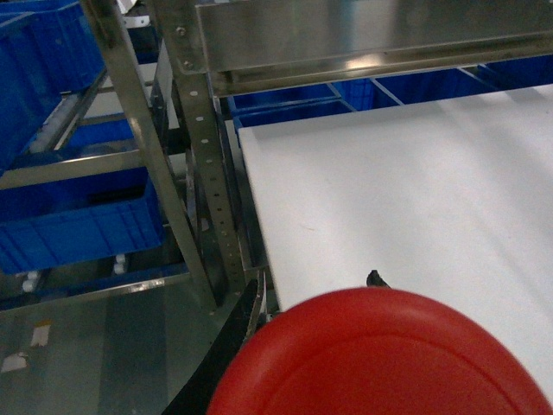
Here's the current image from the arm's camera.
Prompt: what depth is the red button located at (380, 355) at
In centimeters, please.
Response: 6.1

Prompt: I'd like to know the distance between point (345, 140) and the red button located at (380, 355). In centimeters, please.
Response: 45.4

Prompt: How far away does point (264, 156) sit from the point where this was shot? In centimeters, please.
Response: 46.7

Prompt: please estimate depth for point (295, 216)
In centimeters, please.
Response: 40.1

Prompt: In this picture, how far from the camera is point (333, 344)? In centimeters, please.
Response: 6.6

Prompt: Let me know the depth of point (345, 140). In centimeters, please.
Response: 49.1

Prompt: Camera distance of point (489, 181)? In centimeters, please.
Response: 44.0

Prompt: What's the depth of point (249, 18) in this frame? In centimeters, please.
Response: 36.4

